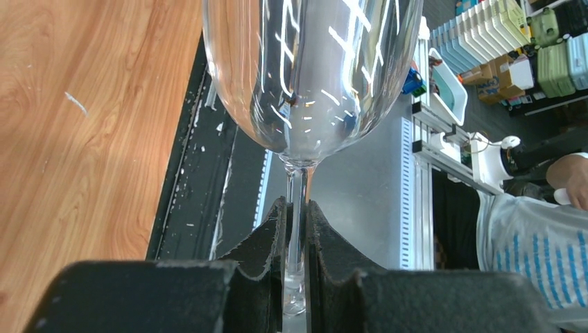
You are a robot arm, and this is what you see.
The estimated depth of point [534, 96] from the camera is 3248 mm.
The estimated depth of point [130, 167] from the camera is 359 mm.
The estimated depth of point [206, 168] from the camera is 414 mm.
